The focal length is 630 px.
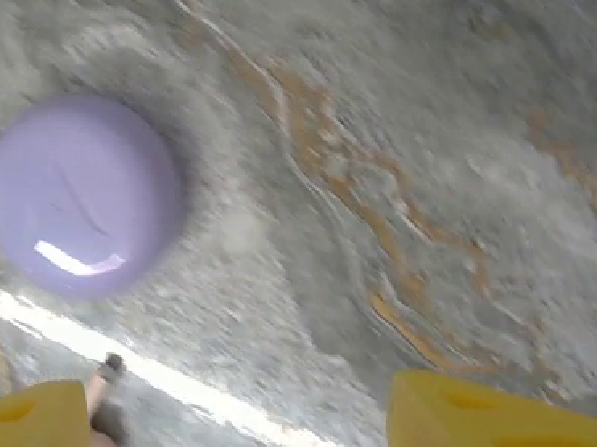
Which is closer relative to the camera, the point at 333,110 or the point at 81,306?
the point at 333,110

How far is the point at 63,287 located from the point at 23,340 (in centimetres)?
4.1

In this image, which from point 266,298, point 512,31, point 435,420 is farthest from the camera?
point 266,298

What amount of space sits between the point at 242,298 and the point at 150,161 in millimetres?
42

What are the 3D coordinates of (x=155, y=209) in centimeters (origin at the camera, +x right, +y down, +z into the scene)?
(-3.3, -0.3, 14.2)

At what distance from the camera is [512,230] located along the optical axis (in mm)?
145

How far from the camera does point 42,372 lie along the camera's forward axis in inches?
6.93

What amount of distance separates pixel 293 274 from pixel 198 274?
0.080ft

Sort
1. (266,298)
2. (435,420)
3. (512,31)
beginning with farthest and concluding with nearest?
(266,298) → (512,31) → (435,420)

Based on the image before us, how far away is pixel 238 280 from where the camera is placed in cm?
15.9

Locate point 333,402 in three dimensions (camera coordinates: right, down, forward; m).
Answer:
(0.008, 0.044, 0.163)

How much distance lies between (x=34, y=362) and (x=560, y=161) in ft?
0.478

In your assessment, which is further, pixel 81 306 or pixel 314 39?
pixel 81 306

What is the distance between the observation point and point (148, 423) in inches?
6.86

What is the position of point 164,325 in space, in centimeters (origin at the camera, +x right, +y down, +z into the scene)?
(-3.5, 2.7, 16.6)

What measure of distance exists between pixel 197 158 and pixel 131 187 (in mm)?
20

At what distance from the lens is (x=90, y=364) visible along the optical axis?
173 millimetres

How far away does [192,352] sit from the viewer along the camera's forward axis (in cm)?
16.6

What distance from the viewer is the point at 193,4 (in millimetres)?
143

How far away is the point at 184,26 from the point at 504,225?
8.6cm

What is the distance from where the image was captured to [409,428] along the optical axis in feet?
0.293

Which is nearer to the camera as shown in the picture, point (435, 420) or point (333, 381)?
point (435, 420)

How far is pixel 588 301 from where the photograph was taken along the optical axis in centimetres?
14.6
